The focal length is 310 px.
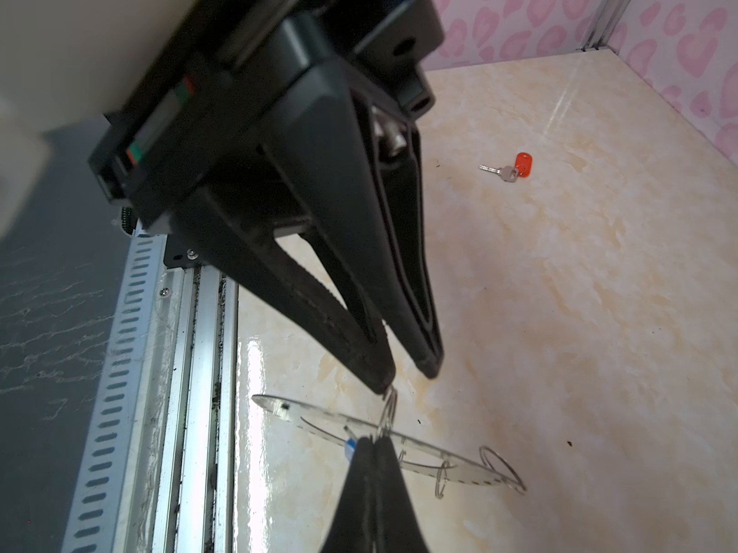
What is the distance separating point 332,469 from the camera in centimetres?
27.2

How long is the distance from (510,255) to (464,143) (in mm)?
196

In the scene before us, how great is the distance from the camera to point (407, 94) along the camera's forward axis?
0.10 meters

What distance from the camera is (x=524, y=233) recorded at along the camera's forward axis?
391 mm

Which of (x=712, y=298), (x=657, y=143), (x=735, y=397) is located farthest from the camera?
(x=657, y=143)

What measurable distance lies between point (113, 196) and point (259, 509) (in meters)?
0.26

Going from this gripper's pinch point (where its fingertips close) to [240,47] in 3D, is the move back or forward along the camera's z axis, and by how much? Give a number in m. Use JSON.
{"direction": "back", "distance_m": 0.026}

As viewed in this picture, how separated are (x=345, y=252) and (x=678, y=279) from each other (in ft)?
1.51

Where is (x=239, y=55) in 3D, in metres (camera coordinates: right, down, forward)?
(-0.029, -0.046, 0.069)

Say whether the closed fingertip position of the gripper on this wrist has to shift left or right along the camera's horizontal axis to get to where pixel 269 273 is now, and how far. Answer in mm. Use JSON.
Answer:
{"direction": "left", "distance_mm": 28}

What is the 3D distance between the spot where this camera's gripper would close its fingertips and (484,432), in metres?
0.23

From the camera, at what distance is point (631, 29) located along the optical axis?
1.928 ft

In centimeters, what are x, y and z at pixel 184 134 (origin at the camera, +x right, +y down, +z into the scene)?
(-4.5, -3.2, 7.6)

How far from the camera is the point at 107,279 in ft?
1.20

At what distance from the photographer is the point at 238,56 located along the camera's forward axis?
0.07 m

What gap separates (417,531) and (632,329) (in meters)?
0.38

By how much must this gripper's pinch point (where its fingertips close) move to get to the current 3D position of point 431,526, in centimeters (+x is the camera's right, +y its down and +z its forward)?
(5.1, 14.0, 15.7)

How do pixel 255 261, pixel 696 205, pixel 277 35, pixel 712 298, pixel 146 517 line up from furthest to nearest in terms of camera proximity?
1. pixel 696 205
2. pixel 712 298
3. pixel 146 517
4. pixel 255 261
5. pixel 277 35

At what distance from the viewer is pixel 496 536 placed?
247mm

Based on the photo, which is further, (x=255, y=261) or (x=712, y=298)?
(x=712, y=298)

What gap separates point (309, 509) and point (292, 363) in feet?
0.39

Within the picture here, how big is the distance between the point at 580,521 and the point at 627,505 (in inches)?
1.72

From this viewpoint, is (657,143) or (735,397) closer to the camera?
(735,397)

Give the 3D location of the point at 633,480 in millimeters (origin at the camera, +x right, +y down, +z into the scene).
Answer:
(228, 165, 263)

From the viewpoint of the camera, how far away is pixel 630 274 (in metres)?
0.36

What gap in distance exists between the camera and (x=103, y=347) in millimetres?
327
